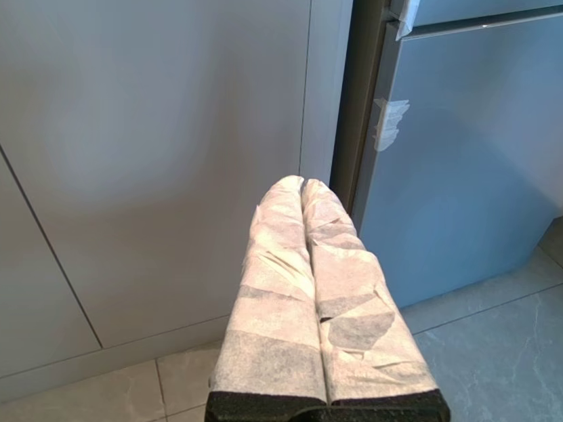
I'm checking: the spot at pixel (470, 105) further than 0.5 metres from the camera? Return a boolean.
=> True
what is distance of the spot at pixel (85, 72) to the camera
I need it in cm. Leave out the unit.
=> 52.8
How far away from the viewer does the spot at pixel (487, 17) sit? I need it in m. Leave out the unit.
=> 0.647
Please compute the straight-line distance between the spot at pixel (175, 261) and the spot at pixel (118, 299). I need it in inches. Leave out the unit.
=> 5.3
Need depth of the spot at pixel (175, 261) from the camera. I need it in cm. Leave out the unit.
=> 82.2
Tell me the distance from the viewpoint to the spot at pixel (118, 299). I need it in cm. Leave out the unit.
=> 83.0
